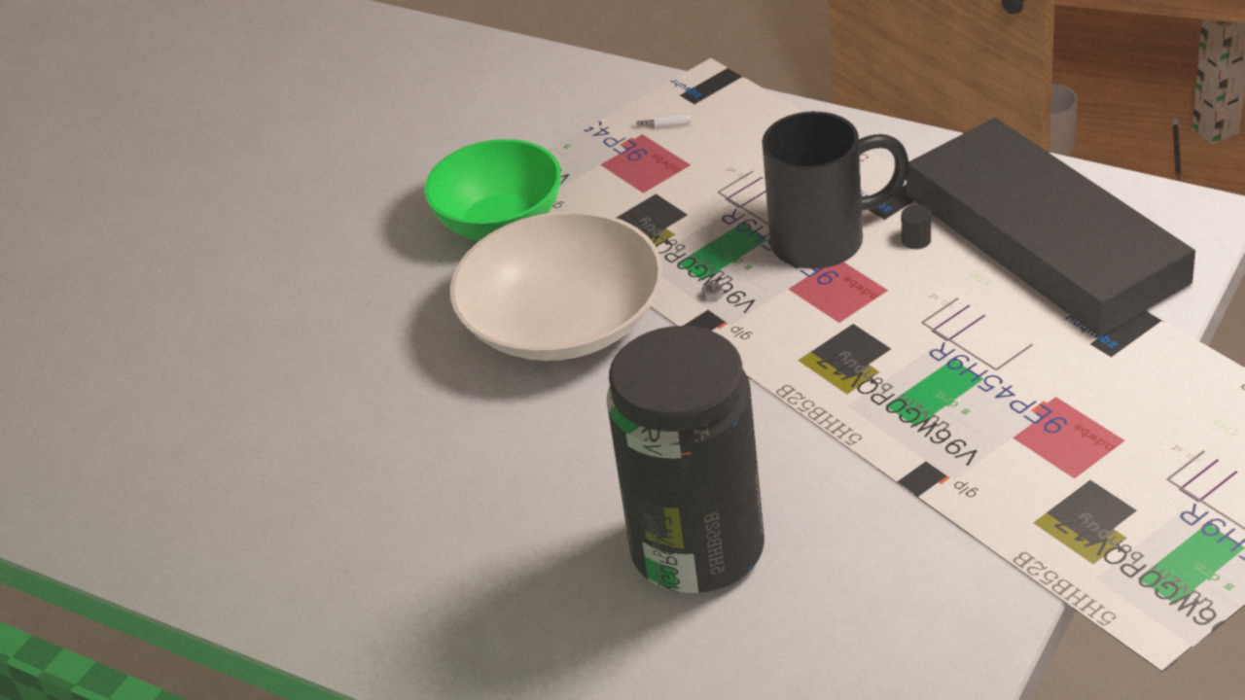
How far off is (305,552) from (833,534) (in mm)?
327

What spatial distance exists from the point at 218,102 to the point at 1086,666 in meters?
1.097

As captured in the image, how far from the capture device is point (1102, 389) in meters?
1.334

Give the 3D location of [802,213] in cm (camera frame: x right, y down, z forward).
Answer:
(12.2, -9.3, 142.1)

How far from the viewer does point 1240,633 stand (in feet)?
7.252

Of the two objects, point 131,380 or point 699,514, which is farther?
point 131,380

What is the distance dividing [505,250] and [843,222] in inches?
9.30

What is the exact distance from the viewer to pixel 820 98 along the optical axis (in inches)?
118.27

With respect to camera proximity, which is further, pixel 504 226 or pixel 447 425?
pixel 504 226

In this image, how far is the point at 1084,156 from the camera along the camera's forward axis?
9.263 feet

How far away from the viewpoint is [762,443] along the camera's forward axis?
4.375 feet

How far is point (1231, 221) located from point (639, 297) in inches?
16.22

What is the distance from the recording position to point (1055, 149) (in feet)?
9.224

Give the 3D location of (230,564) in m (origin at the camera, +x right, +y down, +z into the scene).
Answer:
(-0.244, 0.134, 1.306)

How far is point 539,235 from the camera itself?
1.473 metres

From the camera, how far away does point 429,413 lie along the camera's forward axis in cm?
138.8

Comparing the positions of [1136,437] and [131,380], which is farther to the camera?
[131,380]

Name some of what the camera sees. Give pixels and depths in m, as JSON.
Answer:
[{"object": "jar", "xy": [686, 458], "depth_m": 1.163}, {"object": "box", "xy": [1050, 226], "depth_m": 1.412}]
